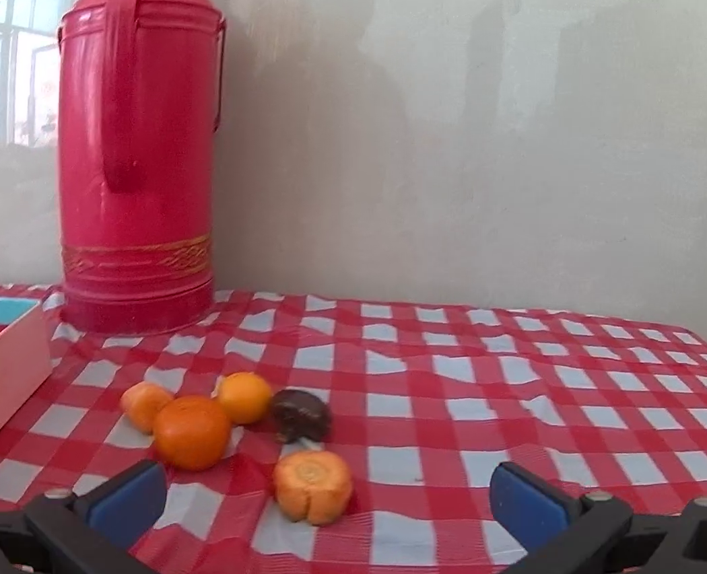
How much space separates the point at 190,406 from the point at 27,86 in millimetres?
482

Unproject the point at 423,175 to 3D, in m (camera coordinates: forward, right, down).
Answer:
(0.520, 0.074, -0.119)

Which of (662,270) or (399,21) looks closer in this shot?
(399,21)

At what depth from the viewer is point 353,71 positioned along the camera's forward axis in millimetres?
487

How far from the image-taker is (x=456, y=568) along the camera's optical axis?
7.63 inches

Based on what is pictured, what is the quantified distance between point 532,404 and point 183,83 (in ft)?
1.196

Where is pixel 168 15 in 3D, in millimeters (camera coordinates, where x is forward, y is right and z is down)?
(333, -139, -217)

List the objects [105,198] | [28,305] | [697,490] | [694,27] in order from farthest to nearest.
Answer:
1. [694,27]
2. [105,198]
3. [28,305]
4. [697,490]

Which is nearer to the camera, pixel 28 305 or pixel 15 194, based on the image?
pixel 28 305

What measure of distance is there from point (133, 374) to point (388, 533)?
0.220 meters

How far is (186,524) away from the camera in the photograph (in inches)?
7.99

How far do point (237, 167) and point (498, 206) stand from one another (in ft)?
0.925

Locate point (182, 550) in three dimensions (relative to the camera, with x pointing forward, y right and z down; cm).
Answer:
(18.7, -7.4, 11.4)

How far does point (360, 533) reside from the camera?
0.697 ft

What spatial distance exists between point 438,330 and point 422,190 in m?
0.155

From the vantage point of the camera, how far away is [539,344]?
0.453 metres

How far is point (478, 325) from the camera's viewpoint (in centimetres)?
48.4

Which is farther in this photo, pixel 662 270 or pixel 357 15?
pixel 662 270

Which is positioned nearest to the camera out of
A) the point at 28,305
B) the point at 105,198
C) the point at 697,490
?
the point at 697,490

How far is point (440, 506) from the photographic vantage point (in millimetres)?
235

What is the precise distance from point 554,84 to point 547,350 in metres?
0.291

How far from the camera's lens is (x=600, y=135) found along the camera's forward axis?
0.508m

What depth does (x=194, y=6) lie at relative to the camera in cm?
35.1
